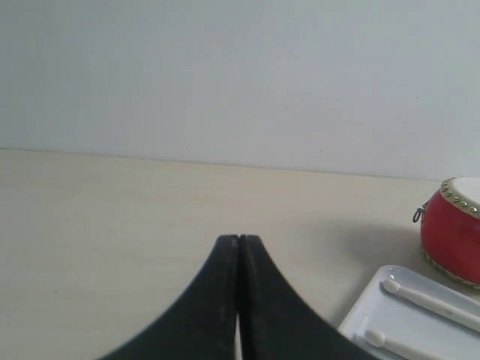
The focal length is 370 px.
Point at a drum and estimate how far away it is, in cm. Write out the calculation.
Pixel: (454, 240)
Edges: (446, 180), (446, 273)
Size in the image = 273 - 180 = 93 px
Physical size ≈ 11.7 cm
Distance = focal length * physical size / size in the image = 370 * 11.7 / 93 = 46.5 cm
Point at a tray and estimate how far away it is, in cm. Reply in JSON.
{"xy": [431, 330], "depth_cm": 38.3}
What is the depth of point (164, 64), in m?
0.60
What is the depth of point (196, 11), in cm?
56.2
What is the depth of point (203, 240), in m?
0.47
